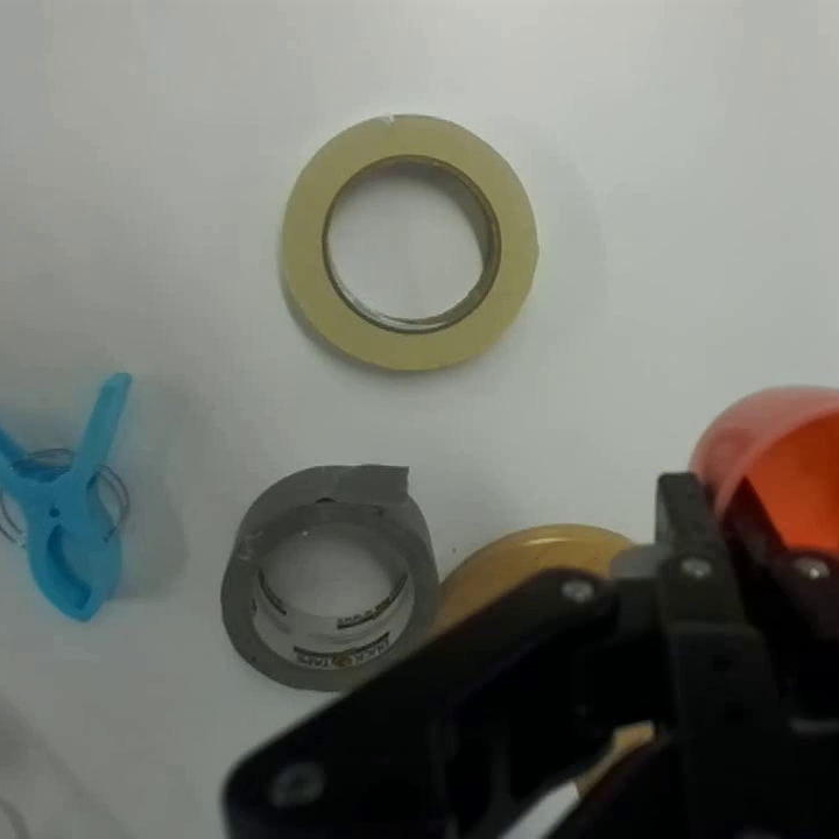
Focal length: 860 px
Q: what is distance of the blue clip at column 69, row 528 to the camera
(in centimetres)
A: 40.2 cm or so.
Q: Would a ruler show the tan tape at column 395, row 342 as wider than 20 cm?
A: No.
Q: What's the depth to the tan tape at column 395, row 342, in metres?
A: Its depth is about 0.409 m.
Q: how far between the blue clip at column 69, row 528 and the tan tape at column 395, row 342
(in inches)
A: Around 6.9 in, point to point.
